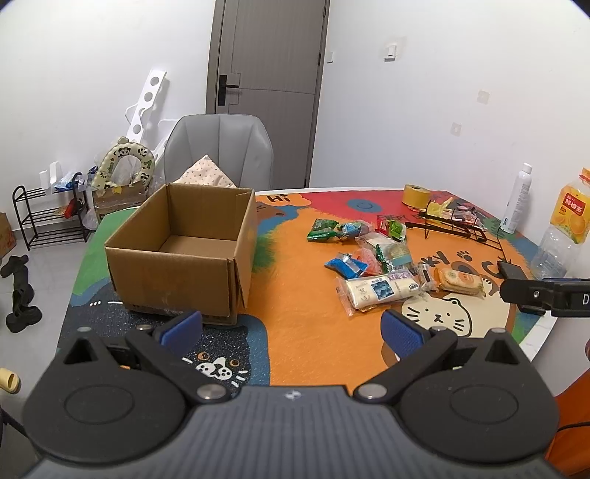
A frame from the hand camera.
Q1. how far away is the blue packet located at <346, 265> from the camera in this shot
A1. Approximately 16.1 inches

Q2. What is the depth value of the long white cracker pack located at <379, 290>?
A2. Approximately 14.1 inches

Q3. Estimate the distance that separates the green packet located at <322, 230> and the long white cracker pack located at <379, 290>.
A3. Approximately 7.0 inches

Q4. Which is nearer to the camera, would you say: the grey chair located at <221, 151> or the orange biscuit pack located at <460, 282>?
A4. The orange biscuit pack

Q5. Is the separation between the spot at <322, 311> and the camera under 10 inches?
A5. No

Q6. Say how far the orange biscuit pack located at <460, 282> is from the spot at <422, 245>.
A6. Approximately 6.3 inches

